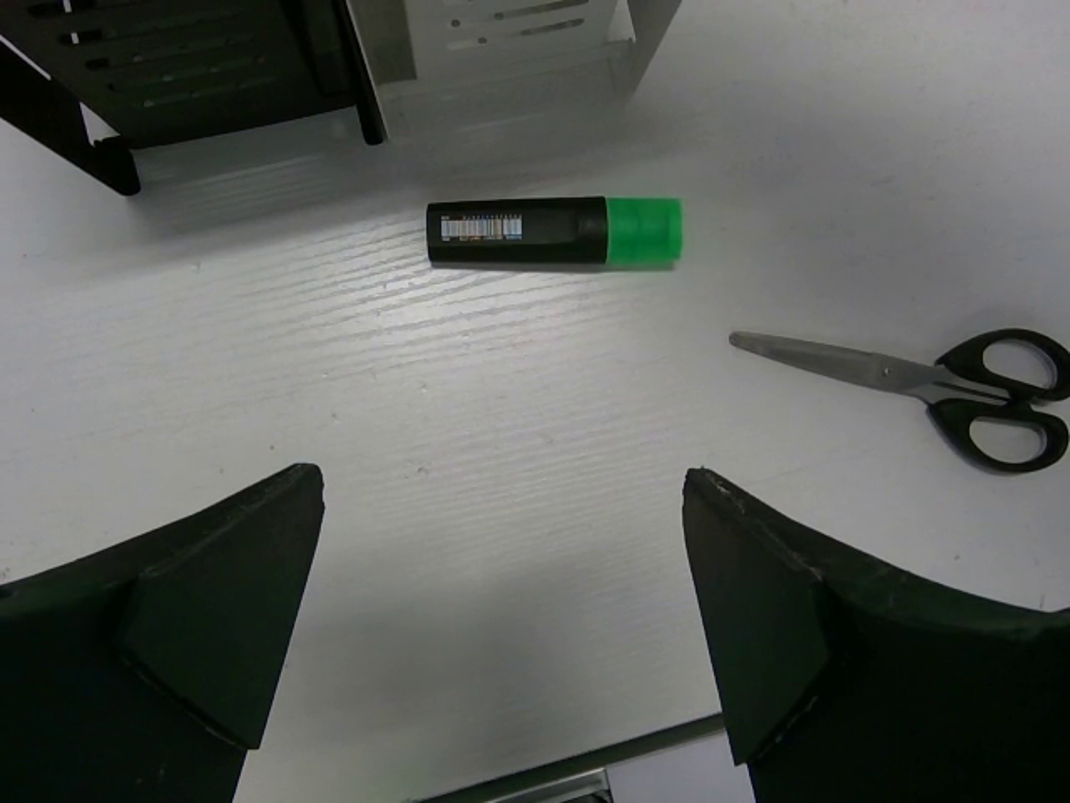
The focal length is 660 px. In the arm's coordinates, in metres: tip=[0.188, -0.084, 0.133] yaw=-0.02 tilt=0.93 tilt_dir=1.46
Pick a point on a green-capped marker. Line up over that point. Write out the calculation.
Green-capped marker: at (629, 233)
Spot straight below the gripper: (476, 460)
Gap right in the image ≈ 0.060 m
Gap up in the image ≈ 0.091 m
Image right, in the arm's axes = (cos(yaw), sin(yaw)) = (cos(-0.02), sin(-0.02)) = (1.000, -0.020)
Image up, in the arm's axes = (-sin(yaw), cos(yaw)) = (0.020, 1.000)
Move = gap right · image right + gap up · image up = 0.060 · (1.000, -0.020) + 0.091 · (0.020, 1.000) = (0.062, 0.090) m
Target = tip + move = (0.188, -0.084) + (0.062, 0.090) = (0.250, 0.006) m
Distance to move = √(0.062² + 0.090²) = 0.109 m
Lined up already (within 0.02 m)? 0.109 ≥ 0.02, so no
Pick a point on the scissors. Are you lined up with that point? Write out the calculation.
Scissors: at (963, 393)
Spot straight below the gripper: (476, 460)
Gap right in the image ≈ 0.216 m
Gap up in the image ≈ 0.027 m
Image right, in the arm's axes = (cos(yaw), sin(yaw)) = (cos(-0.02), sin(-0.02)) = (1.000, -0.020)
Image up, in the arm's axes = (-sin(yaw), cos(yaw)) = (0.020, 1.000)
Move = gap right · image right + gap up · image up = 0.216 · (1.000, -0.020) + 0.027 · (0.020, 1.000) = (0.217, 0.023) m
Target = tip + move = (0.188, -0.084) + (0.217, 0.023) = (0.405, -0.061) m
Distance to move = √(0.217² + 0.023²) = 0.218 m
Lined up (within 0.02 m)? 0.218 ≥ 0.02, so no
